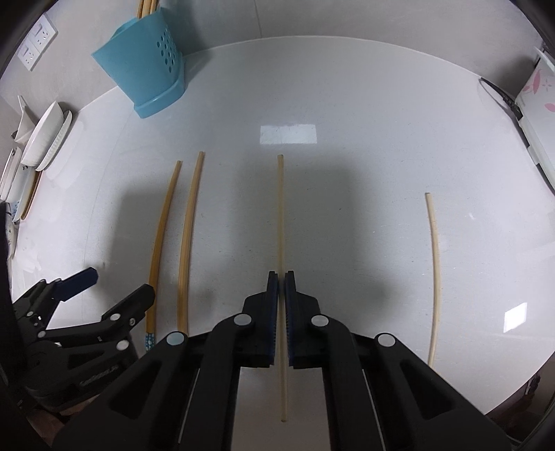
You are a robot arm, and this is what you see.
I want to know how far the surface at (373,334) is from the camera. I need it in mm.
Looks like 132 mm.
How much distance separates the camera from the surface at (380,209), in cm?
15.9 cm, roughly.
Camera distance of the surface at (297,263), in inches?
Depth: 6.0 in.
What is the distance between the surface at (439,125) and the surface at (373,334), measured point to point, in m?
Approximately 0.235 m.
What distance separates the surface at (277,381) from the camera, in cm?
Roughly 13.1 cm from the viewpoint.
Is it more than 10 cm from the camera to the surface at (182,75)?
yes
